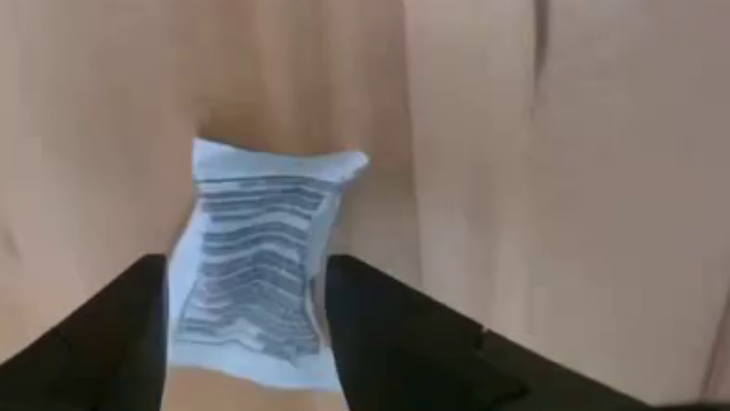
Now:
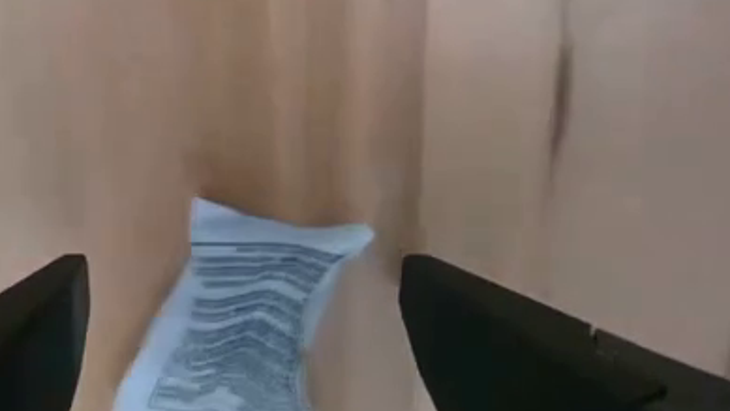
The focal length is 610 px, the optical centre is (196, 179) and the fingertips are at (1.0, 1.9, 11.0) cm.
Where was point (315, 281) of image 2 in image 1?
[316, 209]
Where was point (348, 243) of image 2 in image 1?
[344, 170]
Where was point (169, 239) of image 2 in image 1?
[176, 177]
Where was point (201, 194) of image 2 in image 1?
[201, 133]
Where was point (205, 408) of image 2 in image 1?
[228, 338]
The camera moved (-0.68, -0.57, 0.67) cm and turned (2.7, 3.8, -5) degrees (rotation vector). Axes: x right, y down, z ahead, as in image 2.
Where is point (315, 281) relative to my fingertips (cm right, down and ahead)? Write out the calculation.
Match in image 1: (316, 209)
Lens distortion: small
Corrected for the turn = (316, 209) rotated by (-2.7, -3.8, 5) degrees = (271, 246)
Parallax in x = 271 - 315 = -44 px
Pixels from centre = 271 - 196 = 75 px
Depth = (focal length * move right - pixels from centre * move ahead) / parallax = (610 * (-0.68) - 75 * 0.67) / (-44) = (-414.8 - 50.25) / (-44) = -465.05 / (-44) = 10.6 cm
Right of the camera = (x - centre x) * depth / focal length = (315 - 196) * 10.6 / 610 = 2.1 cm
Down from the camera = (y - centre y) * depth / focal length = (281 - 179) * 10.6 / 610 = 1.8 cm
Offset = (right, down, depth) - fingertips = (2.1, 1.8, 10.6) - (1.0, 1.9, 11.0) = (1.1, -0.1, -0.4) cm
Between the fingers? yes
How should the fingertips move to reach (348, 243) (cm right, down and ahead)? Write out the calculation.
Match in image 1: (344, 170)
Lens distortion: small
Corrected for the turn = (344, 170) rotated by (-2.7, -3.8, 5) degrees = (301, 210)
Parallax in x = 301 - 348 = -47 px
Pixels from centre = 301 - 196 = 105 px
Depth = (focal length * move right - pixels from centre * move ahead) / parallax = (610 * (-0.68) - 105 * 0.67) / (-47) = (-414.8 - 70.35) / (-47) = -485.15 / (-47) = 10.3 cm
Right of the camera = (x - centre x) * depth / focal length = (348 - 196) * 10.3 / 610 = 2.6 cm
Down from the camera = (y - centre y) * depth / focal length = (243 - 179) * 10.3 / 610 = 1.1 cm
Offset = (right, down, depth) - fingertips = (2.6, 1.1, 10.3) - (1.0, 1.9, 11.0) = (1.6, -0.8, -0.7) cm
Between the fingers? maybe
